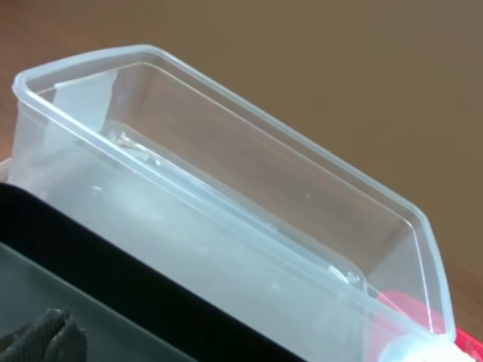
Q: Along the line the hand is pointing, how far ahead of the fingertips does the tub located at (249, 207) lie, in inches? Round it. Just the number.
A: 12
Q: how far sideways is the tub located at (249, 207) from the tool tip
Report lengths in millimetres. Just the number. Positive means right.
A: -42
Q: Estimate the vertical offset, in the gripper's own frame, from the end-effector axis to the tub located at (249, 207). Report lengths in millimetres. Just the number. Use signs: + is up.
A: -147
